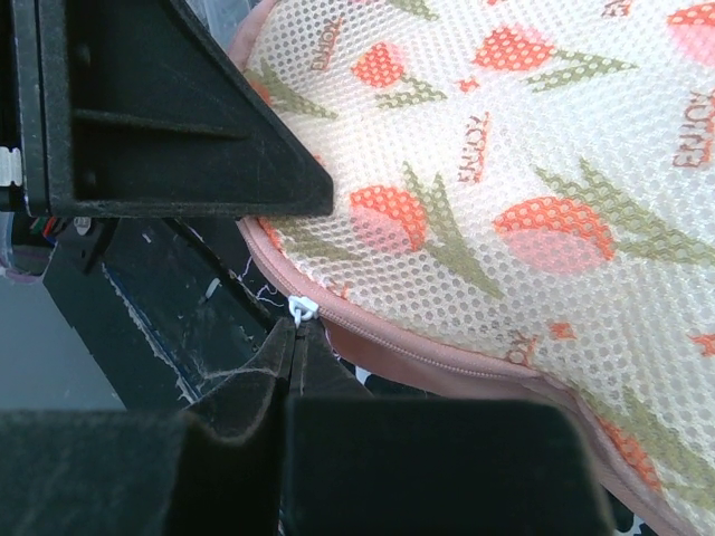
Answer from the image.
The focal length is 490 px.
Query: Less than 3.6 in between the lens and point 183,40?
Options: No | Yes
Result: No
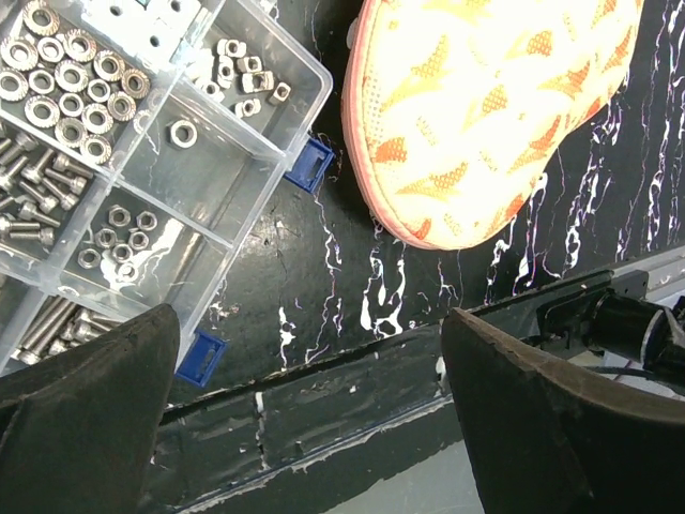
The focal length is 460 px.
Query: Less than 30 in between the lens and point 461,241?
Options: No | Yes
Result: Yes
